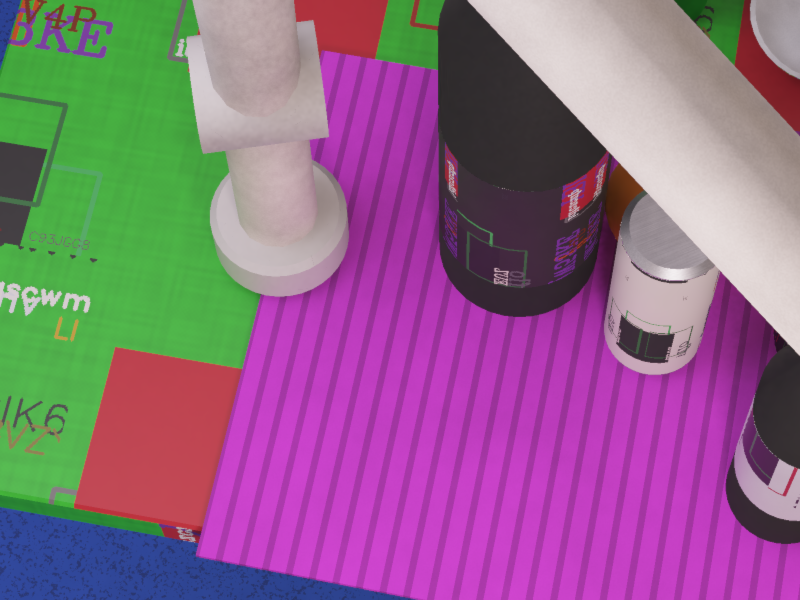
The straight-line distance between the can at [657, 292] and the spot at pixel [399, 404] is 0.17 metres.
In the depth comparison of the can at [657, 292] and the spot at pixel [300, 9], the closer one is the can at [657, 292].
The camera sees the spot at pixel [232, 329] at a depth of 1.23 metres.
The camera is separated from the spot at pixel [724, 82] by 0.65 metres.
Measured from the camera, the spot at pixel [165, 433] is 1.20 metres away.
